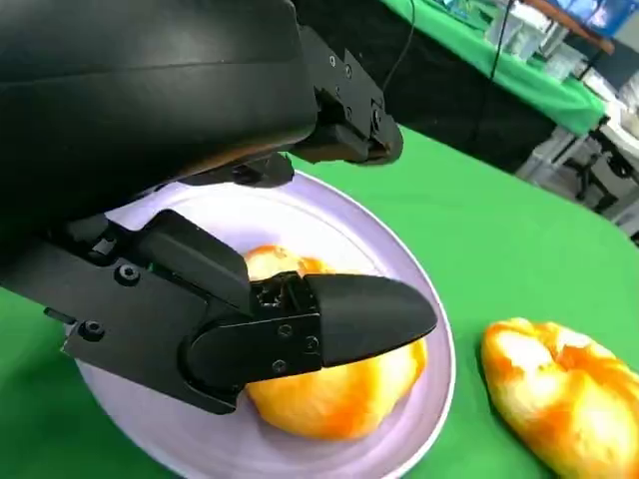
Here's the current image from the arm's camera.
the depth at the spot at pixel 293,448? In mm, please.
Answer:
162 mm
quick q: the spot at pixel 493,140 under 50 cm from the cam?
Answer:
nope
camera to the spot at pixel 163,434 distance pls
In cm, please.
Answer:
13.7 cm
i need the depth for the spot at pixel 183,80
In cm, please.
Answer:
5.9 cm
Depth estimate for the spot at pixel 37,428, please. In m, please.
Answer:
0.138 m
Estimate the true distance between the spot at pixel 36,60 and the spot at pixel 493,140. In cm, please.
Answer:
89.7 cm
